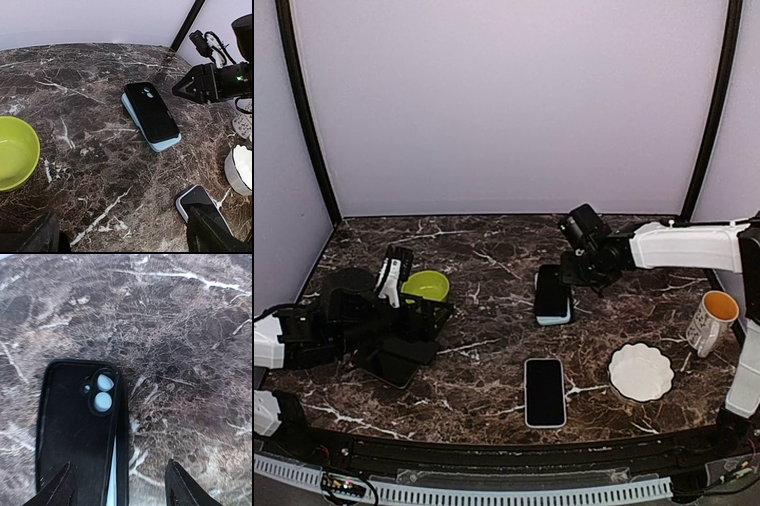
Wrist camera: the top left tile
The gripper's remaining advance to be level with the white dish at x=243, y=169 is 252 mm.
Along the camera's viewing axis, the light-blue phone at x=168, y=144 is 351 mm out.
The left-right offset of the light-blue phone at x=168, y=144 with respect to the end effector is 94 mm to the right.
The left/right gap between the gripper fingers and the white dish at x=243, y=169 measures 329 mm to the right.
